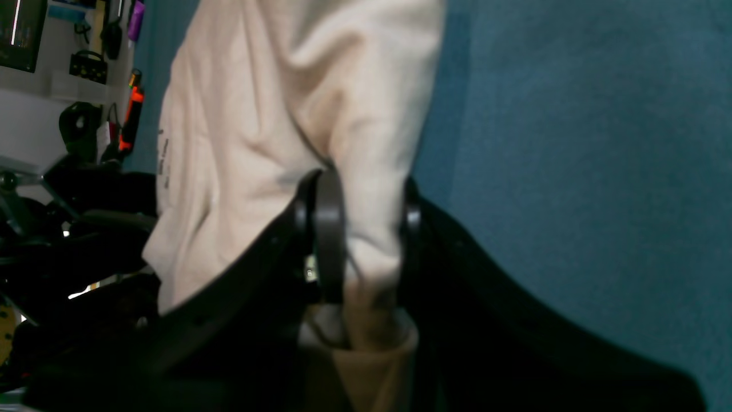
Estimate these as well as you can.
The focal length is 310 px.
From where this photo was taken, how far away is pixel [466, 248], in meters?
0.078 meters
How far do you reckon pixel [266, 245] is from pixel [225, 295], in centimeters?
1.8 centimeters
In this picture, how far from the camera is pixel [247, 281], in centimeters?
6.7 centimeters
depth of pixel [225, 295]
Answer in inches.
2.5 inches
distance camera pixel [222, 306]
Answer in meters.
0.060 meters
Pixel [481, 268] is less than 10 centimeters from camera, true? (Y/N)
Y
